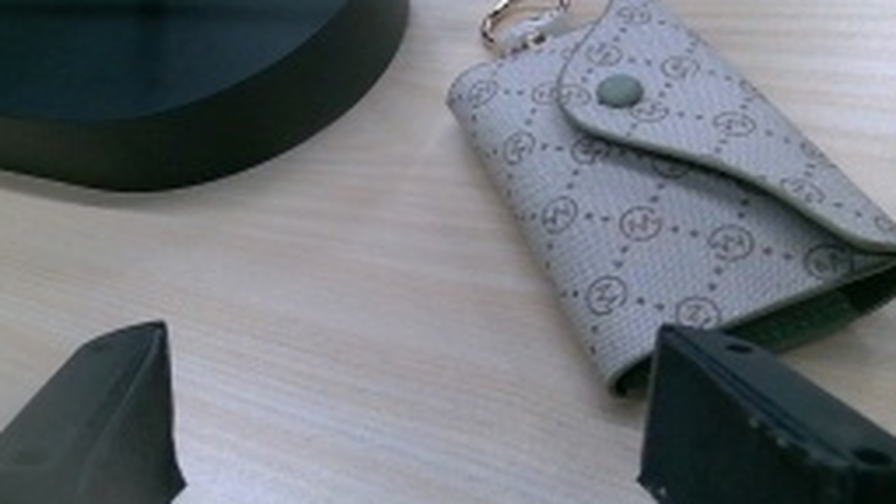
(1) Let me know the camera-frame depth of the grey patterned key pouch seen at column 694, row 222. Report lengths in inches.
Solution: 6.3
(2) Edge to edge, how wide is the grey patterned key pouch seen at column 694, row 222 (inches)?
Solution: 2.4
